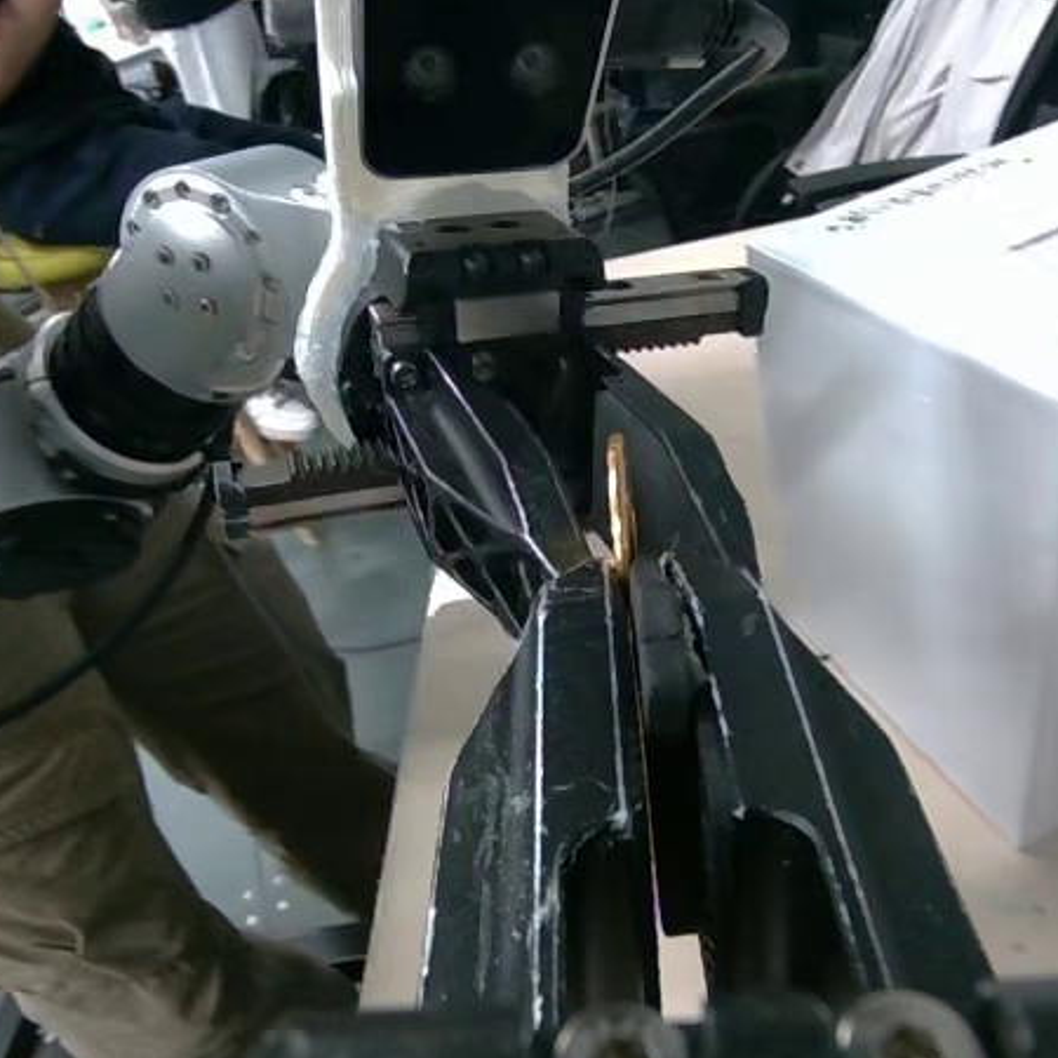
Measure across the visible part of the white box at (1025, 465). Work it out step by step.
Real size ≈ 22.3 cm
Edges: (1025, 137), (1025, 842)
Apparent size = 842 − 137 = 705 px
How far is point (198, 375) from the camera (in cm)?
28.1
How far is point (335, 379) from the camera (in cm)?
19.1
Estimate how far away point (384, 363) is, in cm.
16.2
